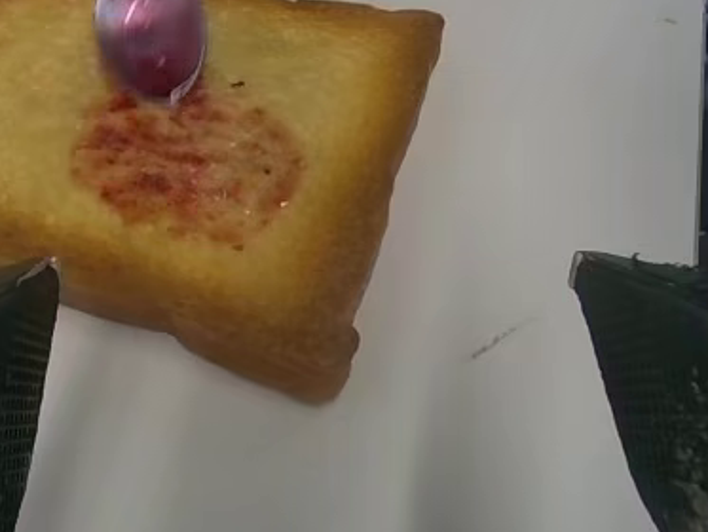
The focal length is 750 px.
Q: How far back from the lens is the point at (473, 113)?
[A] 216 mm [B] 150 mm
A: A
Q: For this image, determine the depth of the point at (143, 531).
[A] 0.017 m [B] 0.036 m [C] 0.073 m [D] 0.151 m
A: D
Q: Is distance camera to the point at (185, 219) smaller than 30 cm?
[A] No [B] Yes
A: B
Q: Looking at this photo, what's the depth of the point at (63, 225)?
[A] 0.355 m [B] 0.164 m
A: B
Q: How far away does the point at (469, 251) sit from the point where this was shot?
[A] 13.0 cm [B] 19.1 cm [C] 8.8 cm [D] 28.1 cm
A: B
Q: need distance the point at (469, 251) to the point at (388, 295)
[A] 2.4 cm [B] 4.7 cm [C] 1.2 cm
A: A
